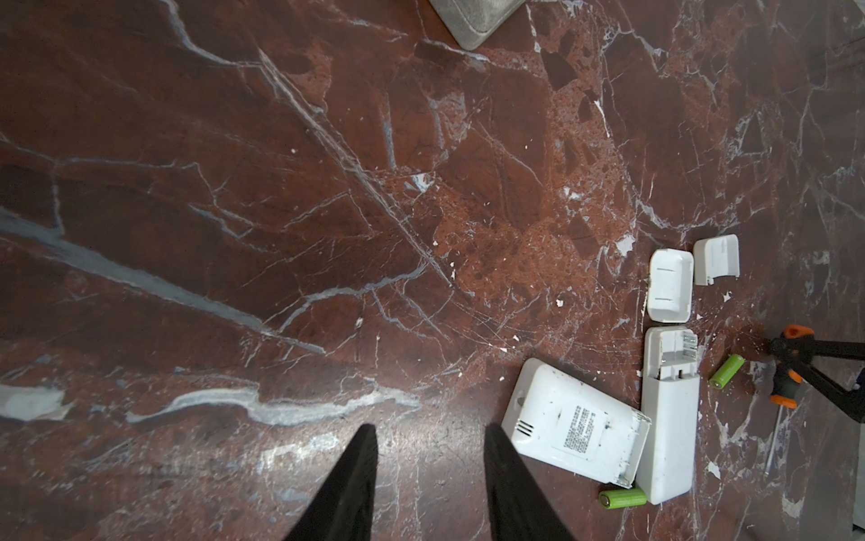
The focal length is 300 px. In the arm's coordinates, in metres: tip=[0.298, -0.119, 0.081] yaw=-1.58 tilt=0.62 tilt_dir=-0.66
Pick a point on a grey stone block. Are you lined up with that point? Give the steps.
Grey stone block: at (473, 19)
Going straight down, the gripper lands at: (373, 374)
Error right in the picture ≈ 0.045 m
Error up in the picture ≈ 0.172 m
Picture right, in the arm's axes = (cos(yaw), sin(yaw)) = (cos(-1.58), sin(-1.58)) = (-0.009, -1.000)
Picture up, in the arm's axes = (-sin(yaw), cos(yaw)) = (1.000, -0.009)
Move = error right × picture right + error up × picture up = 0.045 × (-0.009, -1.000) + 0.172 × (1.000, -0.009) = (0.172, -0.047) m
New position = tip + move = (0.298, -0.119) + (0.172, -0.047) = (0.470, -0.166) m
Length of the move = √(0.172² + (-0.047)²) = 0.178 m
Lined up (within 0.02 m)? 0.178 ≥ 0.02, so no
